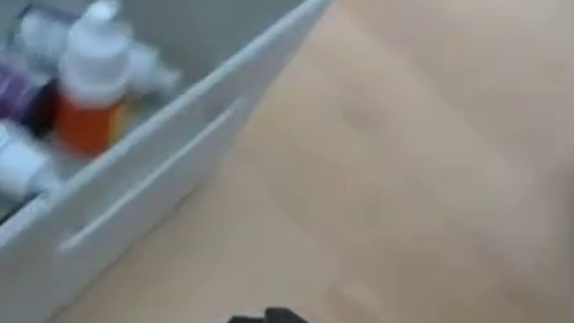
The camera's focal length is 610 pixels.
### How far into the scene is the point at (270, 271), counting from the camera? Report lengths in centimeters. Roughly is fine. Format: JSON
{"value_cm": 18}

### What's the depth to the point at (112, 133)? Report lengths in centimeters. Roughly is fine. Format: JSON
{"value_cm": 17}

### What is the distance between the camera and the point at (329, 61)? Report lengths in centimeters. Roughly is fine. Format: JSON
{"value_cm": 24}

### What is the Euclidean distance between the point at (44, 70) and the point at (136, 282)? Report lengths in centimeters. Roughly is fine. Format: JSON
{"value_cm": 7}

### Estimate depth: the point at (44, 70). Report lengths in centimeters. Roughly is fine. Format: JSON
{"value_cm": 17}

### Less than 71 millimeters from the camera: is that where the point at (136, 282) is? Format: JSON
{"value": false}

